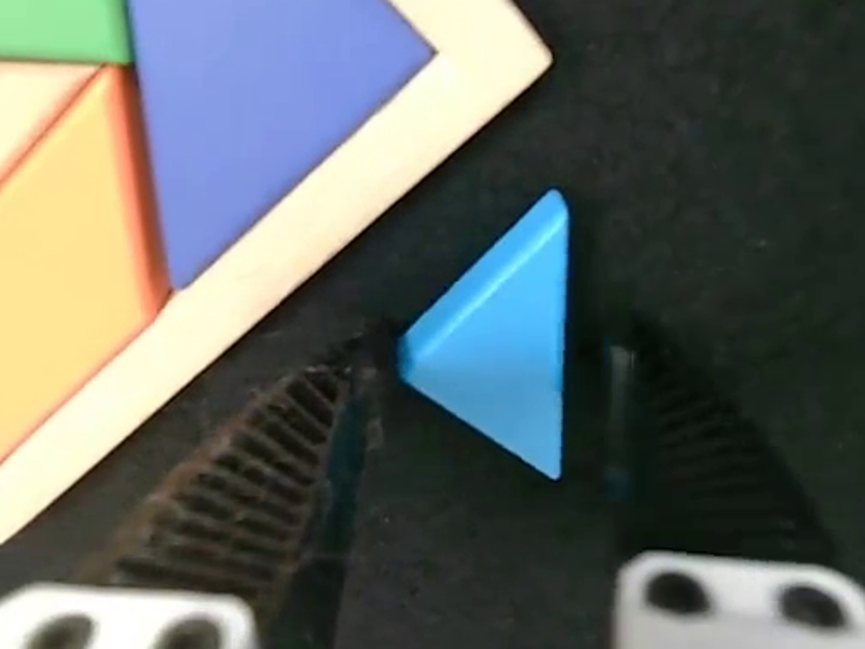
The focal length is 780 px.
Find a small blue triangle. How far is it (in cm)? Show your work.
Position in the image: (484, 349)
Edges: (409, 330), (564, 335)
Span in the image = √((564 - 409)² + (335 - 330)²) = 155 px
Actual span ≈ 2.3 cm
Depth = focal length × actual span / span in the image = 780 × 2.3 / 155 = 11.6 cm
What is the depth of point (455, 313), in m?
0.109
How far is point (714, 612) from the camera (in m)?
0.075
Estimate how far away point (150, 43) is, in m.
0.092
